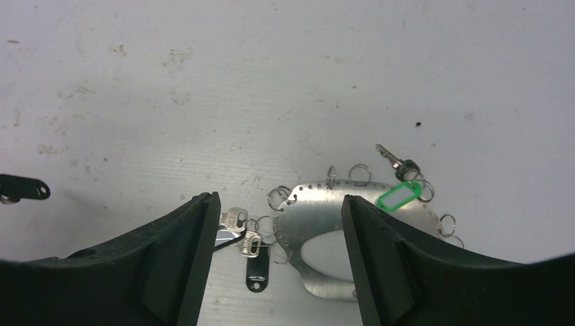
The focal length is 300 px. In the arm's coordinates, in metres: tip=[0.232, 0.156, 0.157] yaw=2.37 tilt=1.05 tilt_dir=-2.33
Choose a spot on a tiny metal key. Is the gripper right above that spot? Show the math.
Tiny metal key: at (406, 166)
Where the gripper would land: (283, 207)
Gap right in the picture: about 0.130 m
Gap up in the picture: about 0.044 m
Picture right, in the arm's axes = (cos(yaw), sin(yaw)) = (cos(2.37), sin(2.37)) = (-0.717, 0.697)
Picture up, in the arm's axes = (-sin(yaw), cos(yaw)) = (-0.697, -0.717)
Move = gap right * picture right + gap up * picture up = 0.130 * (-0.717, 0.697) + 0.044 * (-0.697, -0.717) = (-0.124, 0.059) m
New position = tip + move = (0.232, 0.156) + (-0.124, 0.059) = (0.108, 0.215) m
Distance to move = sqrt((-0.124)^2 + 0.059^2) = 0.137 m
Lined up (within 0.02 m)? 0.137 >= 0.02, so no
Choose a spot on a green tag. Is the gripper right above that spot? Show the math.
Green tag: at (406, 191)
Where the gripper would land: (283, 207)
Gap right in the picture: about 0.125 m
Gap up in the picture: about 0.016 m
Picture right, in the arm's axes = (cos(yaw), sin(yaw)) = (cos(2.37), sin(2.37)) = (-0.717, 0.697)
Picture up, in the arm's axes = (-sin(yaw), cos(yaw)) = (-0.697, -0.717)
Move = gap right * picture right + gap up * picture up = 0.125 * (-0.717, 0.697) + 0.016 * (-0.697, -0.717) = (-0.101, 0.076) m
New position = tip + move = (0.232, 0.156) + (-0.101, 0.076) = (0.131, 0.232) m
Distance to move = sqrt((-0.101)^2 + 0.076^2) = 0.126 m
Lined up (within 0.02 m)? 0.126 >= 0.02, so no
